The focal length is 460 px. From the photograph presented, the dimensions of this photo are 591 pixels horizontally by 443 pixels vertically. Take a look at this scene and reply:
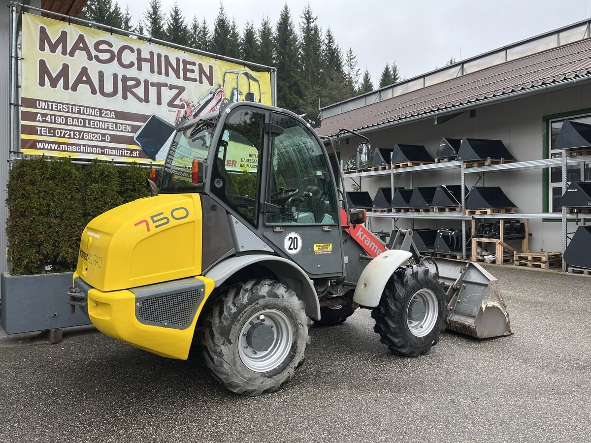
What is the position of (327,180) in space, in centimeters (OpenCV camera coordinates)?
(30, -39, 430)

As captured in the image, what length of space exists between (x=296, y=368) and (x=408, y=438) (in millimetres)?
1119

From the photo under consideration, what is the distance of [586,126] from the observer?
9.27 metres

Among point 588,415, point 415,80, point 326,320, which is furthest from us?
point 415,80

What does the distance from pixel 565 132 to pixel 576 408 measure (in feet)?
24.3

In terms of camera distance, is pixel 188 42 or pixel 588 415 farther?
pixel 188 42

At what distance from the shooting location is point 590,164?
1019 cm

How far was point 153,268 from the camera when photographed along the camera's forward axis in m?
3.29

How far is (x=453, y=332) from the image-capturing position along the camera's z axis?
212 inches

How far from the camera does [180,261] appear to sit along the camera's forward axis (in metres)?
3.41

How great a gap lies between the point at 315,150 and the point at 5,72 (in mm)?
5295

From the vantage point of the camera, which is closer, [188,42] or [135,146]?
[135,146]

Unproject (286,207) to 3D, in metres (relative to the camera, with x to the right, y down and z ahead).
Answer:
(-0.08, -0.12, 4.04)

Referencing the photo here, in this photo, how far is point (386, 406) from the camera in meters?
3.54

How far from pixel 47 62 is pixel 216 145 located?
3819 millimetres

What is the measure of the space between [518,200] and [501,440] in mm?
9627

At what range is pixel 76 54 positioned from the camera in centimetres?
622

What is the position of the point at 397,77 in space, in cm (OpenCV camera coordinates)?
(1233, -1745, 5519)

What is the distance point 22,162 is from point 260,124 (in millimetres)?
3069

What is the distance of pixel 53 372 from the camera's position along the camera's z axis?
4.35 m

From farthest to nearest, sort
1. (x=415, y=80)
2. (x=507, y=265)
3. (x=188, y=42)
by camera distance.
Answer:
(x=188, y=42)
(x=415, y=80)
(x=507, y=265)

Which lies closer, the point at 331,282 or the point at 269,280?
the point at 269,280

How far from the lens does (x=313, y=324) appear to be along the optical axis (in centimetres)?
586
